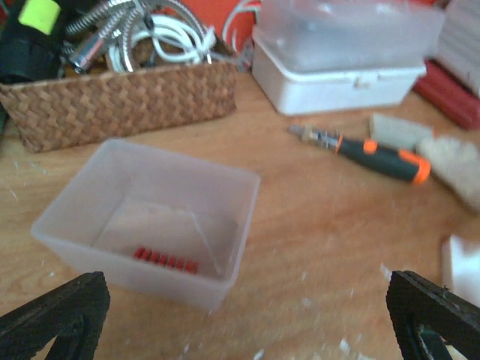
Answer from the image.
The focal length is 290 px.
Compute the distance between the fingertips and the translucent bin at (x=313, y=35).
36.3 cm
Please report the distance between the fingertips and the orange-handled screwdriver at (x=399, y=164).
33.7 cm
